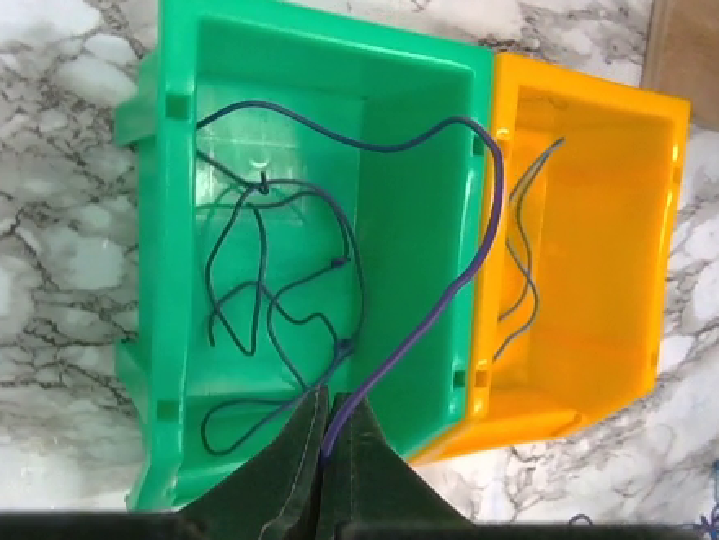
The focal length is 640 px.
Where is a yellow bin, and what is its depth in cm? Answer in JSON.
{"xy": [597, 221], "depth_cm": 32.9}
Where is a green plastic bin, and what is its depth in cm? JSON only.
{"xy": [377, 84], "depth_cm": 25.0}
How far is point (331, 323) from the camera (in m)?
0.304
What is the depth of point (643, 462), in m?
0.455
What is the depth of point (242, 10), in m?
0.183
